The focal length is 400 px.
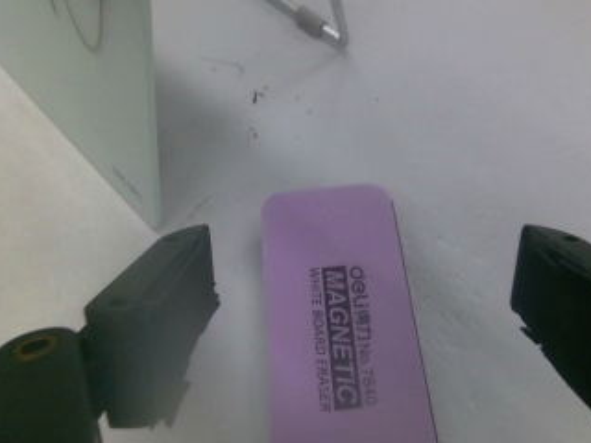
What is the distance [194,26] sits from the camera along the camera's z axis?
239 mm

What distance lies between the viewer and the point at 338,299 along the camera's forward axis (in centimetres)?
13.6

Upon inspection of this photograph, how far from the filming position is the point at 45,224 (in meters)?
0.189

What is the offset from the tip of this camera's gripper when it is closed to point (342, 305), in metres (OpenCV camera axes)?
(-0.001, 0.022, 0.024)

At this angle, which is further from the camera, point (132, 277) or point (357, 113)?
point (357, 113)

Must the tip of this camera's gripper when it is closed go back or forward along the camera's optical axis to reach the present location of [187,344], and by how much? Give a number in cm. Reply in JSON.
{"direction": "back", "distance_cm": 2.5}

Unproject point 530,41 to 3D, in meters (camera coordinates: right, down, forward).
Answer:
(0.135, -0.103, 0.218)

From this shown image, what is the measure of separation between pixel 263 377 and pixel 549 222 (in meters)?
0.141

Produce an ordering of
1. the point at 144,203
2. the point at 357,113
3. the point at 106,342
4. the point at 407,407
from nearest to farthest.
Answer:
the point at 106,342 < the point at 407,407 < the point at 144,203 < the point at 357,113

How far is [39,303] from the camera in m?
0.173

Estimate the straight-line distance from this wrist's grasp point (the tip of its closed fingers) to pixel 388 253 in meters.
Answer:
0.035

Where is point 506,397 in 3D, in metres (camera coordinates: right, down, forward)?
(0.080, 0.067, 0.145)

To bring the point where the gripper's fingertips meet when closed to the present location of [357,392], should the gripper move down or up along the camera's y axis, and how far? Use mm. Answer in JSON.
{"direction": "down", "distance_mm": 47}

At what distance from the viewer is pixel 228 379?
15.5 centimetres

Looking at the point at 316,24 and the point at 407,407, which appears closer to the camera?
the point at 407,407

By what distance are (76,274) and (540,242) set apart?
0.572ft

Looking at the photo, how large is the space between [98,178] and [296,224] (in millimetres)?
108

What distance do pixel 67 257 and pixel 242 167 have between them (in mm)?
86

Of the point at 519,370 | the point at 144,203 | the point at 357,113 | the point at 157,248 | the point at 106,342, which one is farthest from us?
the point at 357,113

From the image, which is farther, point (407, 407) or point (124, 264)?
point (124, 264)

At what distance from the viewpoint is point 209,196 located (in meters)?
0.189

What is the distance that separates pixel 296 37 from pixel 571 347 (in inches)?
8.23

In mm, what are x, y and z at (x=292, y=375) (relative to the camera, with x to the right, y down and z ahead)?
(-1, 49, 128)

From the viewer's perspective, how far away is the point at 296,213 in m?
0.151

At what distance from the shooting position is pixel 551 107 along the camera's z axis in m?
0.198

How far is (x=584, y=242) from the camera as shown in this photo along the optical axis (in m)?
0.080

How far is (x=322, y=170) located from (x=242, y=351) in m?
0.088
